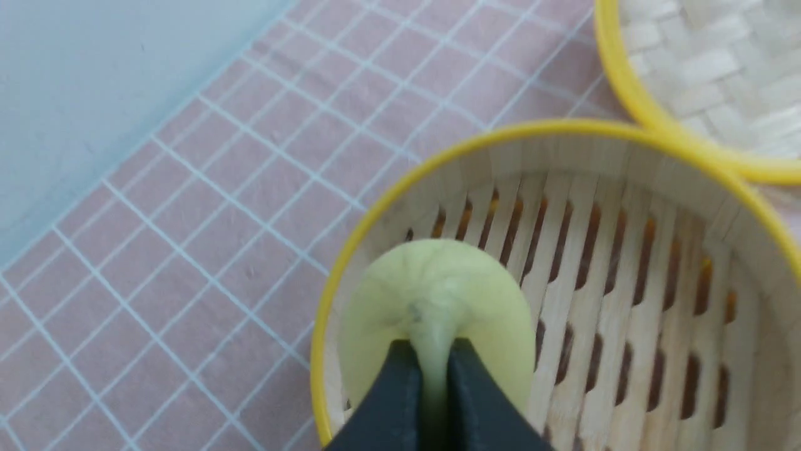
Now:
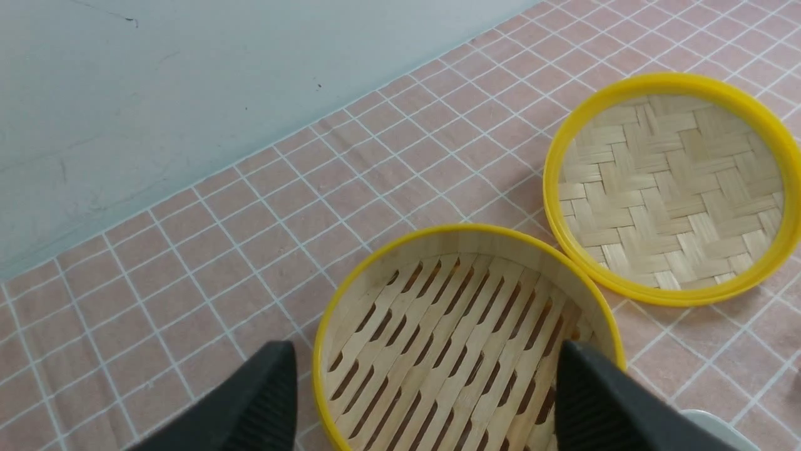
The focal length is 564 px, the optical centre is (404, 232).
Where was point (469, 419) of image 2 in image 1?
[577, 438]
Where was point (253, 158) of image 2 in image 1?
[176, 119]
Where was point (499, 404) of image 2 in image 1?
[617, 402]
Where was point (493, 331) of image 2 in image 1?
[577, 287]
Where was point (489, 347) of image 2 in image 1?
[578, 314]
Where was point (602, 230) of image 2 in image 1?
[696, 90]
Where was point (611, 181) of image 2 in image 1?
[695, 9]
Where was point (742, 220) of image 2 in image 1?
out of view
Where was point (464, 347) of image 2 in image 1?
[539, 322]
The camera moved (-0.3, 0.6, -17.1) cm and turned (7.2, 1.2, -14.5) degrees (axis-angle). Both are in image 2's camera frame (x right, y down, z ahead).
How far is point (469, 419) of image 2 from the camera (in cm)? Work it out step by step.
Same point in image 1: (577, 438)
Lens distortion: small
With the camera's turn undone = (577, 438) rotated by (-7.2, -1.2, 14.5) degrees = (505, 559)
Parallax in y = 559 − 419 = 140 px
Pixels from centre = 559 − 232 = 327 px
Depth = (focal length × move down − pixels from centre × move ahead) / parallax = (564 × 0.6 − 327 × (-17.1)) / 140 = (338.4 − (-5591.7)) / 140 = 5930.1 / 140 = 42.4 cm
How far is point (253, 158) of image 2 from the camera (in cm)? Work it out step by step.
Same point in image 1: (176, 119)
Lens distortion: small
With the camera's turn undone = (176, 119) rotated by (-7.2, -1.2, 14.5) degrees = (194, 136)
Parallax in x = 194 − 253 = -59 px
Pixels from centre = 194 − 404 = -210 px
Depth = (focal length × move right − pixels from centre × move ahead) / parallax = (564 × (-0.3) − (-210) × (-17.1)) / (-59) = (-169.2 − 3591) / (-59) = -3760.2 / (-59) = 63.7 cm
